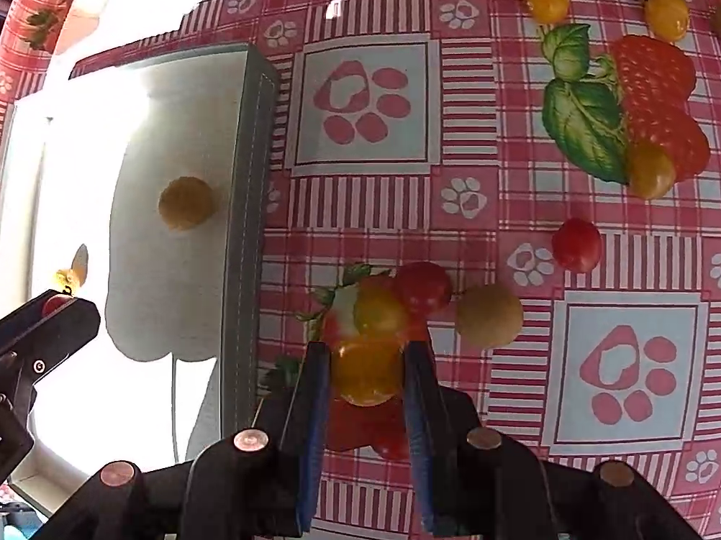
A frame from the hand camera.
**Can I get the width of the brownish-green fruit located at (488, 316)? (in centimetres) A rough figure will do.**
3 cm

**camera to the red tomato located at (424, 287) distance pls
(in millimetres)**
173 mm

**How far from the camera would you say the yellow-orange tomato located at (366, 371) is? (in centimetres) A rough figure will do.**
11 cm

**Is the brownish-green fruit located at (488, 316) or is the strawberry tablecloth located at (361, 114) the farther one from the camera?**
The strawberry tablecloth

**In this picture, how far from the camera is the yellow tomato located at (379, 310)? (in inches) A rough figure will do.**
7 in

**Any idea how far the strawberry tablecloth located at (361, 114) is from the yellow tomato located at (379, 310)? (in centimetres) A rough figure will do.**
9 cm

